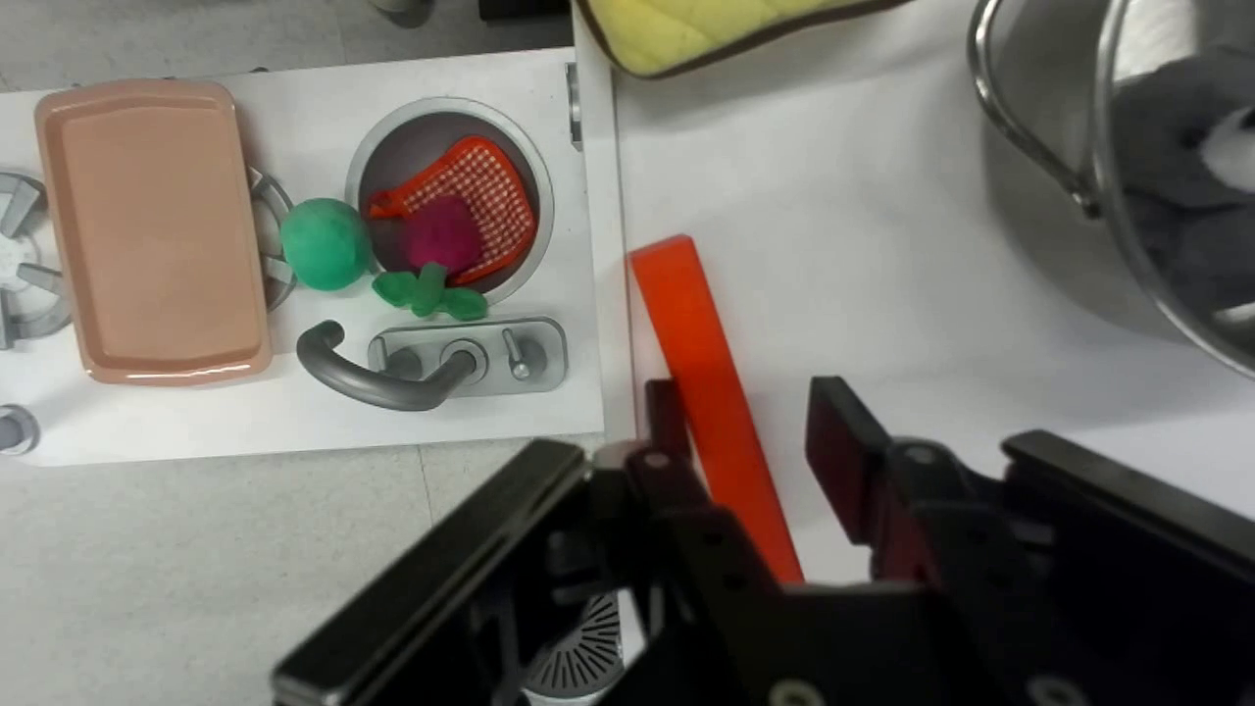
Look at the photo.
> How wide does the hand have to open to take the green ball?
6.0 cm
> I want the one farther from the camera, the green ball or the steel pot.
the green ball
